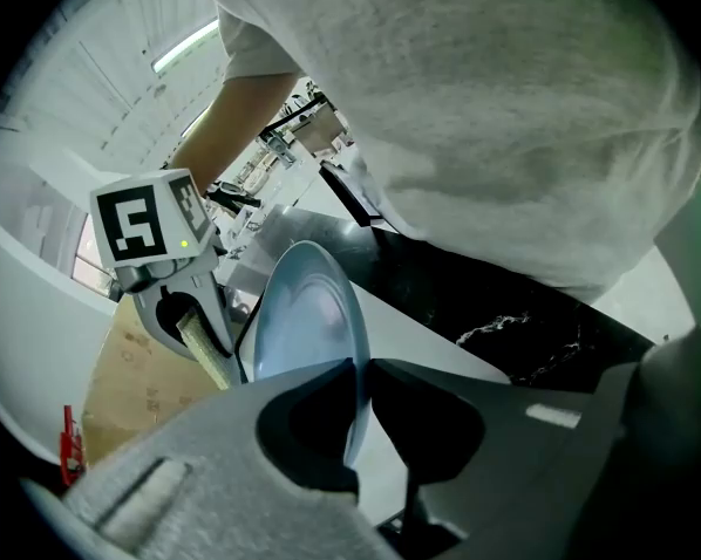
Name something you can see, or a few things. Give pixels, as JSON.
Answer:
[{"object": "blue plate", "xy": [301, 319]}]

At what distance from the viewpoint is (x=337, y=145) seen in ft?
7.81

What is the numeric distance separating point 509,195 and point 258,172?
4831mm

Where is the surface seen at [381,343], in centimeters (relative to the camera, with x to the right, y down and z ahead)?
(3.5, 7.4, 19.5)

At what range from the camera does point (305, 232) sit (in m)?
0.37

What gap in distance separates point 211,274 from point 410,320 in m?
0.21

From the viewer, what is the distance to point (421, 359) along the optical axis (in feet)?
0.54

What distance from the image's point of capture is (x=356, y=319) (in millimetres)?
109

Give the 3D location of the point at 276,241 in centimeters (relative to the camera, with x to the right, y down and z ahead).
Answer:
(-19.7, -9.9, 44.3)

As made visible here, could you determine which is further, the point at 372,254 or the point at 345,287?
the point at 372,254

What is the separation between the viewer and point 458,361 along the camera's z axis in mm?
142

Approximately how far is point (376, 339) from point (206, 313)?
0.18m

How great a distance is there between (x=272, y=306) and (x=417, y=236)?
0.19 metres

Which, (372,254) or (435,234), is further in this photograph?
(372,254)

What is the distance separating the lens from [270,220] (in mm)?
533

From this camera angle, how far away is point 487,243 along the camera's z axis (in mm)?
117

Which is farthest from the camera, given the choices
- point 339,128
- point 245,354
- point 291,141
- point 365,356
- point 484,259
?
point 291,141

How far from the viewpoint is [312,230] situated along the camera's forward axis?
1.173 ft
